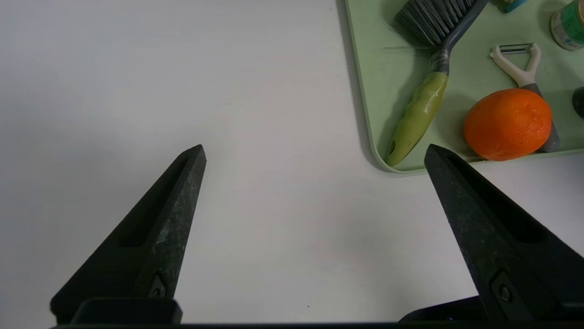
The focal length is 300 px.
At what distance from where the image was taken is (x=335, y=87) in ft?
1.08

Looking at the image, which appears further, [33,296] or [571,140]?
[571,140]

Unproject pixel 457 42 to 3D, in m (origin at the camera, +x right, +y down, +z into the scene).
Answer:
(0.212, -0.151, 0.367)

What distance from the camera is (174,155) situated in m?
0.29

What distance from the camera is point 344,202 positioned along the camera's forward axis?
310 mm

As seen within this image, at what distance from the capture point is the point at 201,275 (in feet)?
0.90

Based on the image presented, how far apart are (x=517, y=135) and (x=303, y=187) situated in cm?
21.5

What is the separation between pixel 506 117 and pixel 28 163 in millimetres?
453

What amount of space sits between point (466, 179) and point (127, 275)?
0.11 meters

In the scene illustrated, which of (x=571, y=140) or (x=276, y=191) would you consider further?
(x=571, y=140)

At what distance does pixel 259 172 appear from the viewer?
0.983 feet

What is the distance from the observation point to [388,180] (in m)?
0.32

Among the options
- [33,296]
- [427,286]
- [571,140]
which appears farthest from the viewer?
[571,140]

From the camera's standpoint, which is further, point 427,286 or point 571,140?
point 571,140

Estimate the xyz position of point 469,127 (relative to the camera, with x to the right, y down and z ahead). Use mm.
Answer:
(199, -39, 322)

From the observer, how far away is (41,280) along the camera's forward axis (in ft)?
0.83

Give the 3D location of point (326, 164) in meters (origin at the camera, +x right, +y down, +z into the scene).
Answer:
(0.040, 0.002, 0.313)

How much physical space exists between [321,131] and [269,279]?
16.0cm

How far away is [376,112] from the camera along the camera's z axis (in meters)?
0.33

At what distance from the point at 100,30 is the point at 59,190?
16.2 centimetres

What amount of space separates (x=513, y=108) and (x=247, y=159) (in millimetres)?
267

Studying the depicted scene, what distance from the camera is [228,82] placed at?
0.31m

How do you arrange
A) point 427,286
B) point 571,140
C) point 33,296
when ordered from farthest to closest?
1. point 571,140
2. point 427,286
3. point 33,296
